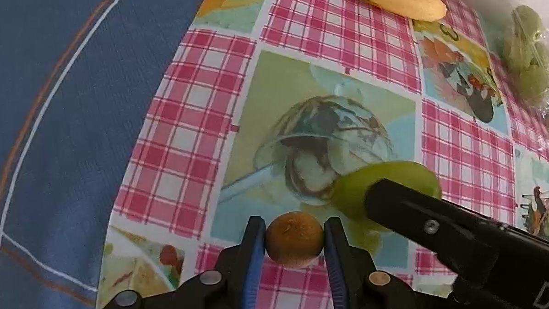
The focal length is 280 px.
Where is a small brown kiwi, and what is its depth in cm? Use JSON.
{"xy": [293, 239], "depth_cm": 11.1}
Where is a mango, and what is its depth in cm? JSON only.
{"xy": [353, 191], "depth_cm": 13.0}
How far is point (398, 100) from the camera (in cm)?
18.5
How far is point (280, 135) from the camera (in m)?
0.155
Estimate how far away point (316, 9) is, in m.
0.198
